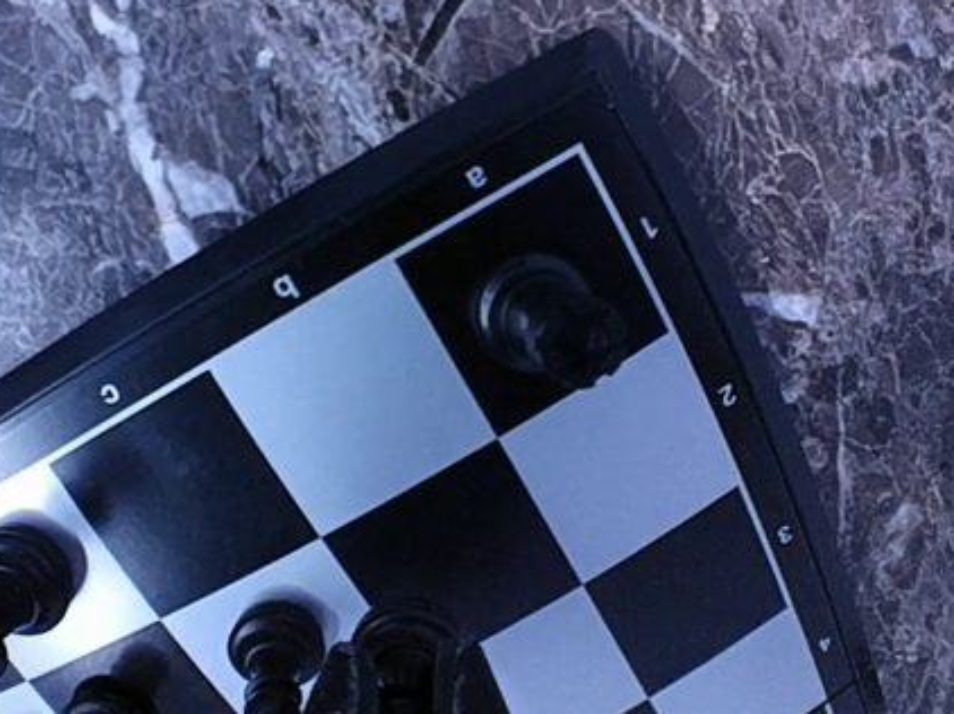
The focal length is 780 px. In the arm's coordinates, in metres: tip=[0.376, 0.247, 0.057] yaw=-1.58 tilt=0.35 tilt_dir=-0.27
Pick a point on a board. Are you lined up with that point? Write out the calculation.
Board: at (292, 421)
Going straight down, the gripper lands at: (388, 589)
Offset right in the image ≈ -0.013 m
Offset up in the image ≈ 0.029 m
Image right, in the arm's axes = (cos(yaw), sin(yaw)) = (cos(-1.58), sin(-1.58)) = (-0.009, -1.000)
Image up, in the arm's axes = (-sin(yaw), cos(yaw)) = (1.000, -0.009)
Move = offset right × image right + offset up × image up = -0.013 × (-0.009, -1.000) + 0.029 × (1.000, -0.009) = (0.029, 0.013) m
New position = tip + move = (0.376, 0.247) + (0.029, 0.013) = (0.405, 0.260) m
Distance to move = √(0.029² + 0.013²) = 0.032 m
Lined up (within 0.02 m)? 0.032 ≥ 0.02, so no
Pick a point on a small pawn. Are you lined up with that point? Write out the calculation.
Small pawn: at (276, 640)
Going straight down, the gripper lands at: (388, 589)
Offset right in the image ≈ -0.018 m
Offset up in the image ≈ -0.006 m
Image right, in the arm's axes = (cos(yaw), sin(yaw)) = (cos(-1.58), sin(-1.58)) = (-0.009, -1.000)
Image up, in the arm's axes = (-sin(yaw), cos(yaw)) = (1.000, -0.009)
Move = offset right × image right + offset up × image up = -0.018 × (-0.009, -1.000) + (-0.006) × (1.000, -0.009) = (-0.006, 0.018) m
New position = tip + move = (0.376, 0.247) + (-0.006, 0.018) = (0.370, 0.265) m
Distance to move = √((-0.006)² + 0.018²) = 0.019 m
Lined up (within 0.02 m)? 0.019 < 0.02, so yes
